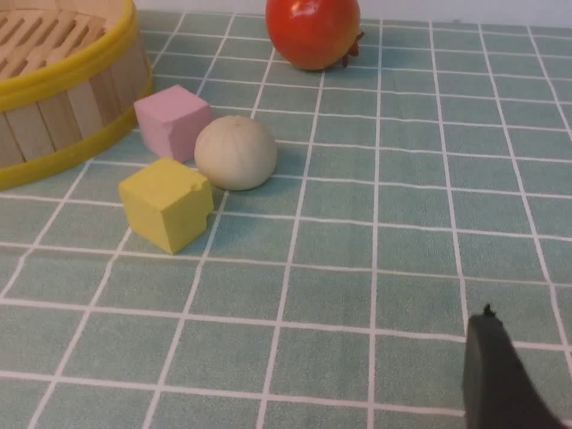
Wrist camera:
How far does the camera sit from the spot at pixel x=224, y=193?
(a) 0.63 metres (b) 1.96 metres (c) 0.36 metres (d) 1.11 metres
c

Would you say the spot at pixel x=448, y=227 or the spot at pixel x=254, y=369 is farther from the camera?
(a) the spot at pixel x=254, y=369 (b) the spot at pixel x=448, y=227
b

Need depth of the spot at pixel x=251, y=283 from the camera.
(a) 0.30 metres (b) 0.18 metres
a

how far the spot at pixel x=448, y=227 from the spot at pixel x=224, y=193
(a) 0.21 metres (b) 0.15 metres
b

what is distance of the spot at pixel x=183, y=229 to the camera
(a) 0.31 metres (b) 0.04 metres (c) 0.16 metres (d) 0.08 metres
a

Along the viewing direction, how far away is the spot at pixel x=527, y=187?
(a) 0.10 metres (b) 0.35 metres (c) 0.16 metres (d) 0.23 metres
b

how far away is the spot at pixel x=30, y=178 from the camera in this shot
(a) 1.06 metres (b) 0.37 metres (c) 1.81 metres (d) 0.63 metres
b

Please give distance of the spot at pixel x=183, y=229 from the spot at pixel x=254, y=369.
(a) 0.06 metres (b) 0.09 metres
b

